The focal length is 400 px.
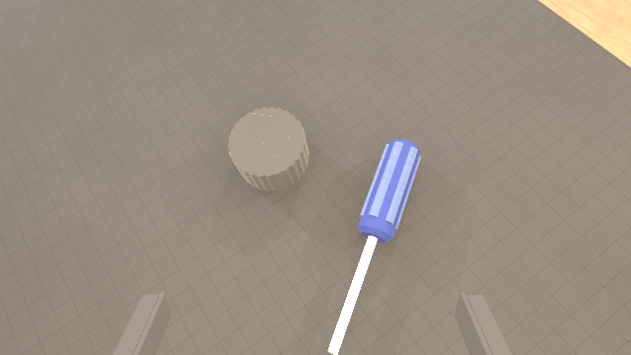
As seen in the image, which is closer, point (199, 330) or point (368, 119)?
point (199, 330)

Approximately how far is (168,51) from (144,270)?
18.2 cm

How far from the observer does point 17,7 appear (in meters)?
0.371

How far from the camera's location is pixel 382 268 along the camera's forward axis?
9.78 inches

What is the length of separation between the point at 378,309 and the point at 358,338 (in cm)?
2.1

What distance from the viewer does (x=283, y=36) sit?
1.075 feet

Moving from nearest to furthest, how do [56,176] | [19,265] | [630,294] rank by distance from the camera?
[630,294]
[19,265]
[56,176]

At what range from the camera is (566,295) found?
0.764ft

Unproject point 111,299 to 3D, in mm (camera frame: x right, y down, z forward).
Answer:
(-132, 79, 257)

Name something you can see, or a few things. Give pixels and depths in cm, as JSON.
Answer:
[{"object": "cap", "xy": [269, 149], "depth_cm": 25.7}, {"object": "screwdriver", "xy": [381, 216], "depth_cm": 23.8}]

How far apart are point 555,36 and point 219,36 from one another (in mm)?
267

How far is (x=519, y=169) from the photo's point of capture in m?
0.265

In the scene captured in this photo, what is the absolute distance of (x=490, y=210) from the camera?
0.841 feet

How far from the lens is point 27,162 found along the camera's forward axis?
30.3 centimetres

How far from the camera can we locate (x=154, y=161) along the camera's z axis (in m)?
0.293

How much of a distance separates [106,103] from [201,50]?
0.087 metres

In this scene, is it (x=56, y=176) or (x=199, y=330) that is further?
(x=56, y=176)

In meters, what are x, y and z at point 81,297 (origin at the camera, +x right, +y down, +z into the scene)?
(-0.153, 0.078, 0.259)
